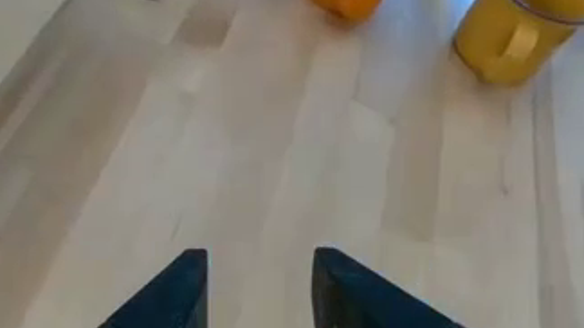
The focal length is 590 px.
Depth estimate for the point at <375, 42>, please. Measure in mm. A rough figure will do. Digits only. 659
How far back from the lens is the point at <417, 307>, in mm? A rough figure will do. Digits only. 84
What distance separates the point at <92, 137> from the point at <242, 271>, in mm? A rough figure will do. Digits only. 170
